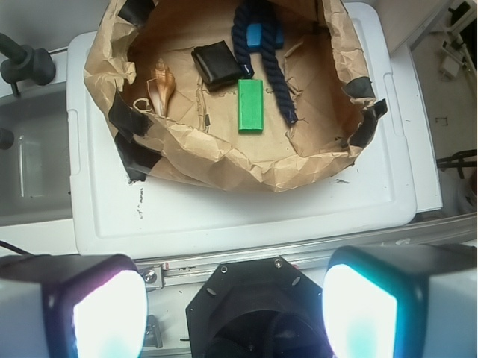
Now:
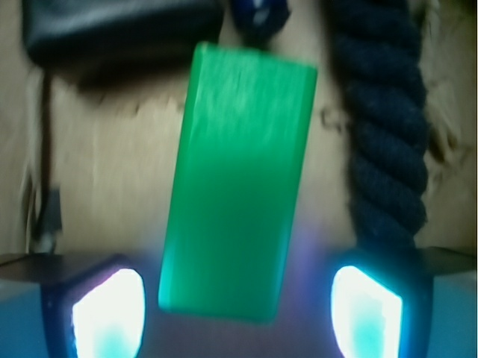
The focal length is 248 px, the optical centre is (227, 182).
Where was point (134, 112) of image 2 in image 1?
[223, 96]
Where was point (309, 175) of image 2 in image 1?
[265, 103]
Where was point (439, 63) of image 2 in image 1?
[291, 73]
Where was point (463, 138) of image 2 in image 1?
[300, 89]
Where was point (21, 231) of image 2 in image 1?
[199, 126]
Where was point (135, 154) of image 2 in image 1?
[225, 104]
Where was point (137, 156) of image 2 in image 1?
[226, 105]
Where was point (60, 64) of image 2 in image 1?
[213, 85]
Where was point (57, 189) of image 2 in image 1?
[207, 115]
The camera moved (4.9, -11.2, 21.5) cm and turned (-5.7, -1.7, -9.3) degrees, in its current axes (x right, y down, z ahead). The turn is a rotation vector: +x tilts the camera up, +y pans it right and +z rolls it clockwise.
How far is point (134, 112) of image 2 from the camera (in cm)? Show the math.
Match in image 1: (223, 96)
Lens distortion: small
Corrected for the turn = (223, 96) rotated by (5.7, 1.7, 9.3) degrees = (247, 68)
Shift in x = 247 - 134 = 113 px
Pixels from centre = 247 - 227 = 20 px
Depth = (focal length * move right - pixels from centre * move ahead) / shift = (248 * 4.9 - 20 * 21.5) / 113 = (1215.2 - 430) / 113 = 785.2 / 113 = 6.9 cm
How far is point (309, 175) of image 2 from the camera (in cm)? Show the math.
Match in image 1: (265, 103)
Lens distortion: small
Corrected for the turn = (265, 103) rotated by (5.7, 1.7, 9.3) degrees = (289, 83)
Shift in y = 83 - 175 = -92 px
Pixels from centre = 83 - 182 = -99 px
Depth = (focal length * move down - pixels from centre * move ahead) / shift = (248 * (-11.2) - (-99) * 21.5) / (-92) = (-2777.6 - (-2128.5)) / (-92) = -649.1 / (-92) = 7.1 cm
